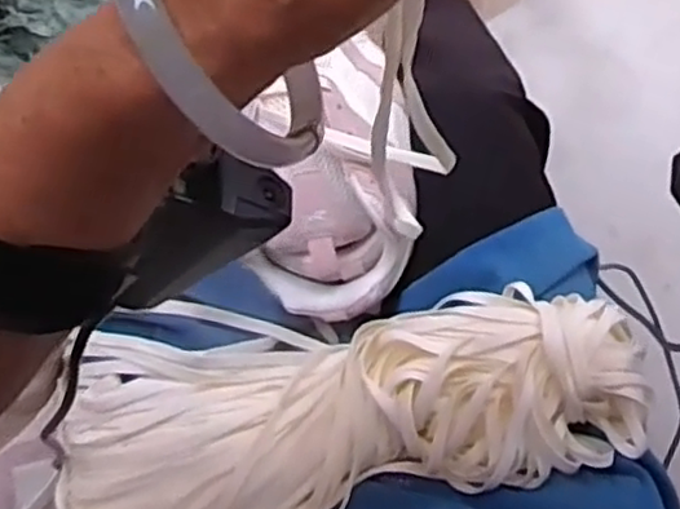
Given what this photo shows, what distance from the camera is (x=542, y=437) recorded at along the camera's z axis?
482mm

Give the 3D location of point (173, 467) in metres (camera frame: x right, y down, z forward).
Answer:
(-0.096, 0.125, 0.519)

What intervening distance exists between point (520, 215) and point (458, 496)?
183 mm

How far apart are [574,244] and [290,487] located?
24.2cm

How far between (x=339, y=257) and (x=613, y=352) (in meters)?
0.19

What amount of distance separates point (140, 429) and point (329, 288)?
0.14m

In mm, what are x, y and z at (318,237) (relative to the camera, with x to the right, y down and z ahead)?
(-13, -12, 542)

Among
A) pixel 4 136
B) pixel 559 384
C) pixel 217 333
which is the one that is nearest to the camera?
pixel 4 136

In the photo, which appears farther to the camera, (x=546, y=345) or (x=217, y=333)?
(x=217, y=333)

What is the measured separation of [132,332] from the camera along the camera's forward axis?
1.762ft

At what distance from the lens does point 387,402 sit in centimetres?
51.2

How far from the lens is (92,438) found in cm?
53.5

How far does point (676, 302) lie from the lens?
0.92 meters

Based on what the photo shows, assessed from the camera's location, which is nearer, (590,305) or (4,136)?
(4,136)

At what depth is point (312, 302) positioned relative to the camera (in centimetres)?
55.8

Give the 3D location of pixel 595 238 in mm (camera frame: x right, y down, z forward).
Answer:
(301, -18, 950)

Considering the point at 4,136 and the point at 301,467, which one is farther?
the point at 301,467

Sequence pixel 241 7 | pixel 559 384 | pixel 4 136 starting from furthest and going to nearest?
pixel 559 384
pixel 4 136
pixel 241 7

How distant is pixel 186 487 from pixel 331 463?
0.09 meters

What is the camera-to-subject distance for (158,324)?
53.5 cm

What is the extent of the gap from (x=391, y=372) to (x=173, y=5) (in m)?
0.37

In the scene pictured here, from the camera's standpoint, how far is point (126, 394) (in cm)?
53.4

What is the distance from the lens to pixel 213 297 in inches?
21.42
